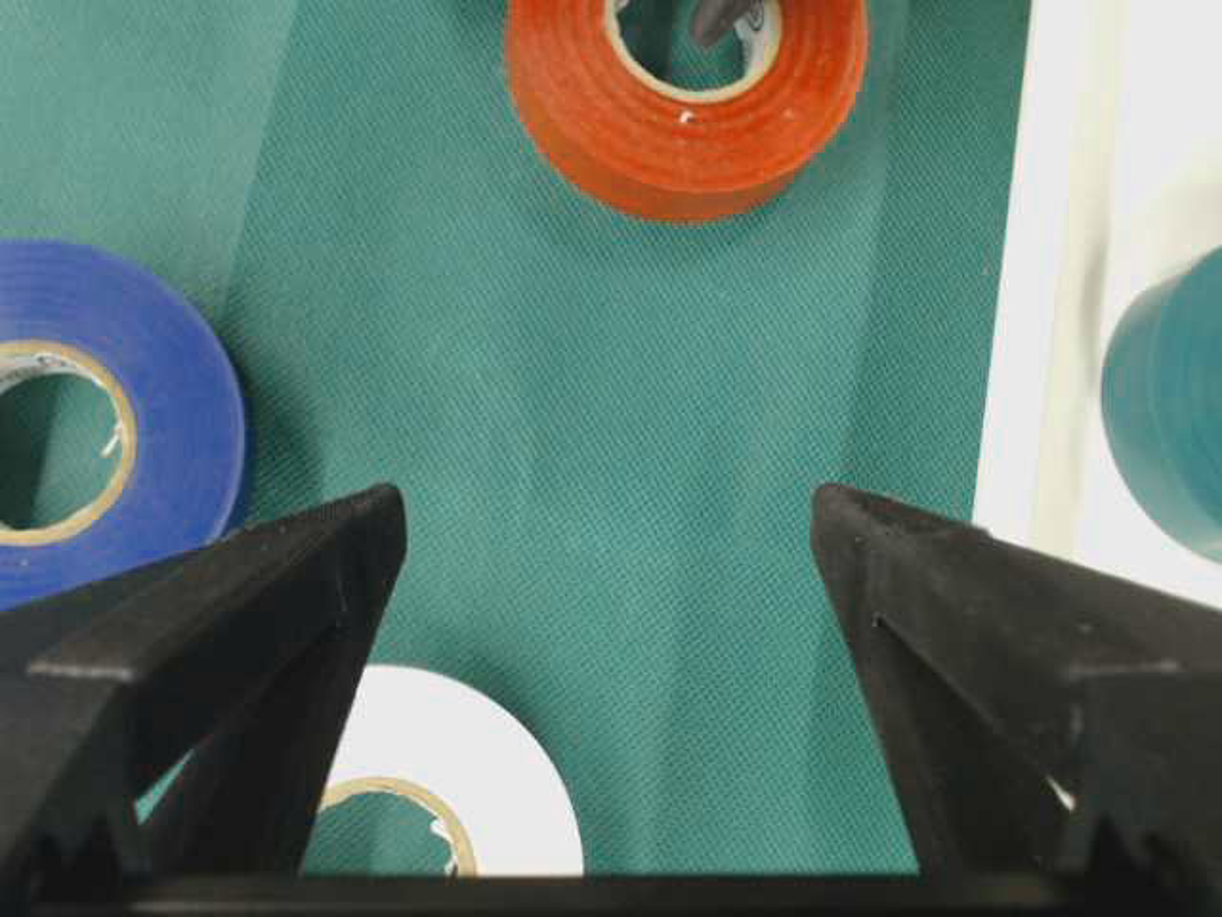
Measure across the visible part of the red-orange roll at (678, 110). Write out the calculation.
Actual span ~ 6.7 cm
Edges: (518, 110), (848, 110)
Span in the image = 848 - 518 = 330 px
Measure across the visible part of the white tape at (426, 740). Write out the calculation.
Actual span ~ 2.5 cm
Edges: (443, 833), (503, 709)
Span in the image = sqrt((503 - 443)**2 + (833 - 709)**2) = 138 px
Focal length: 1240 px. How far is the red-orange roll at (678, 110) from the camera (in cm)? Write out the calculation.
Depth = focal length * actual span / span in the image = 1240 * 6.7 / 330 = 25.2 cm
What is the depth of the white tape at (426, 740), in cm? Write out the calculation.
Depth = focal length * actual span / span in the image = 1240 * 2.5 / 138 = 22.5 cm
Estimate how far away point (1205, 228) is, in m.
0.281
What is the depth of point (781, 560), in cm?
25.8
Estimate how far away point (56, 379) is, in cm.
24.1
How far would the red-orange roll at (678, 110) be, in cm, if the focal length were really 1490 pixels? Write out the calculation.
Depth = focal length * actual span / span in the image = 1490 * 6.7 / 330 = 30.3 cm
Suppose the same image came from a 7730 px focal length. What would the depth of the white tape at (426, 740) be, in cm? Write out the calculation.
Depth = focal length * actual span / span in the image = 7730 * 2.5 / 138 = 140.0 cm
